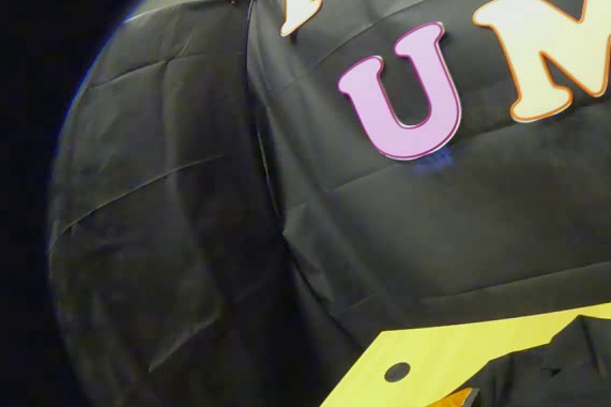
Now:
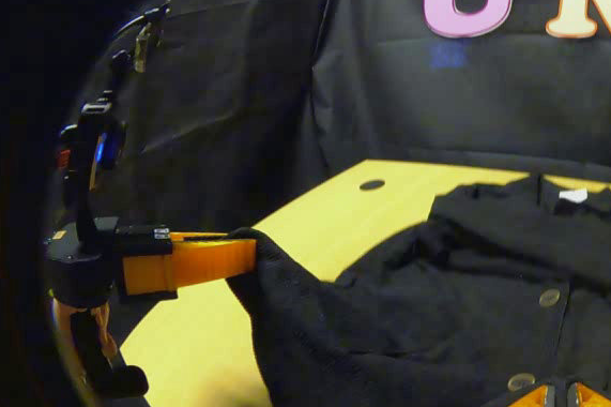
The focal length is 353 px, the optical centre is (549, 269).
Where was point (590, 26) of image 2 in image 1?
[562, 94]
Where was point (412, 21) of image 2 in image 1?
[361, 151]
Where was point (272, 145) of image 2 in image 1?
[279, 327]
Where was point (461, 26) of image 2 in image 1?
[416, 142]
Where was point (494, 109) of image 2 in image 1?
[499, 231]
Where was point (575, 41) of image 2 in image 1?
[553, 119]
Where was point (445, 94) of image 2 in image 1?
[436, 229]
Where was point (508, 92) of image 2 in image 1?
[506, 206]
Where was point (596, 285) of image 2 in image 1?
out of view
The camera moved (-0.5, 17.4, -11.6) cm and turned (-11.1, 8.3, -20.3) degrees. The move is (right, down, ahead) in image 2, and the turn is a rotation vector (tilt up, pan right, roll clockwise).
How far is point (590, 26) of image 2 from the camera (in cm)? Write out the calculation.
Match in image 1: (562, 94)
Lens distortion: too large to triangulate
Estimated depth ≈ 60.5 cm
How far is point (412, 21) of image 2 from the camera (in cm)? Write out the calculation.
Match in image 1: (361, 151)
Lens distortion: too large to triangulate
Estimated depth ≈ 64.2 cm
